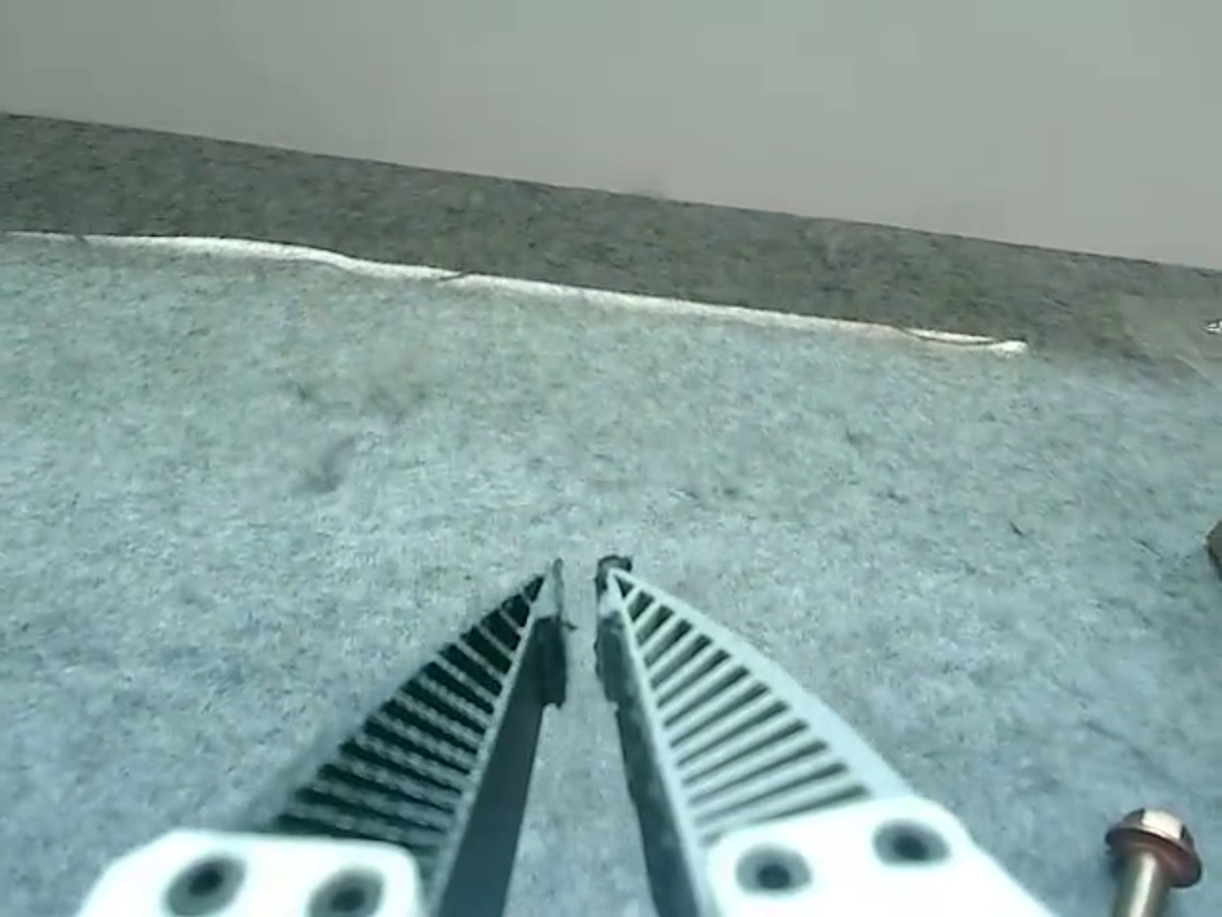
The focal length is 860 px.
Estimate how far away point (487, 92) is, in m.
0.419
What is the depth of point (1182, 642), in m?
0.270
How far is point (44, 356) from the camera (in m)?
0.300
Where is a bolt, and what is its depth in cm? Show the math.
Location: (1152, 845)
Endpoints: (1122, 866), (1200, 857)
Apparent span = √((1200 - 1122)² + (866 - 857)²) = 79 px
Real span ≈ 1.8 cm
Distance = focal length · real span / apparent span = 860 · 1.8 / 79 = 19.6 cm
